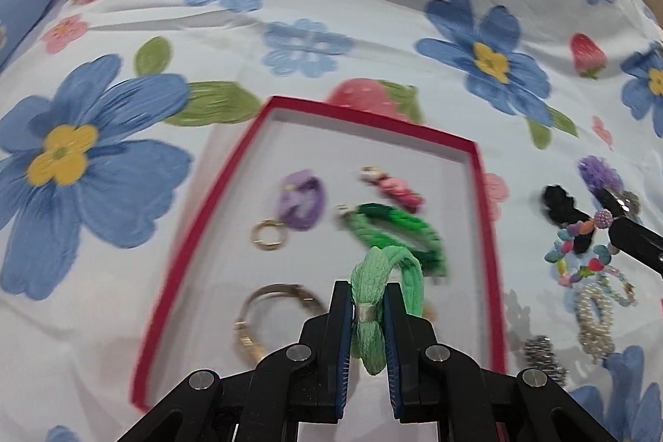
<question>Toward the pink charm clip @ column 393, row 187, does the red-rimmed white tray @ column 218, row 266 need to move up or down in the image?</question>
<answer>up</answer>
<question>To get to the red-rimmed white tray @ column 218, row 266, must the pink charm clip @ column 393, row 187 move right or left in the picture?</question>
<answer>left</answer>
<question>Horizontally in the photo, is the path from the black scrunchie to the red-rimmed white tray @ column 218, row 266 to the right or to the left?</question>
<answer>left</answer>
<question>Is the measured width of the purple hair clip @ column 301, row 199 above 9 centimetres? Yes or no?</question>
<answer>no</answer>
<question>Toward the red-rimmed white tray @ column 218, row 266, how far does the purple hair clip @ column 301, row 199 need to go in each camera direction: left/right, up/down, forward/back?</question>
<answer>left: 5.0 centimetres / down: 4.7 centimetres / back: 4.7 centimetres</answer>
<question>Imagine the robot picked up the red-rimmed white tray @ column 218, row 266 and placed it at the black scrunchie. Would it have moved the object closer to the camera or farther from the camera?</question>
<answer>farther</answer>
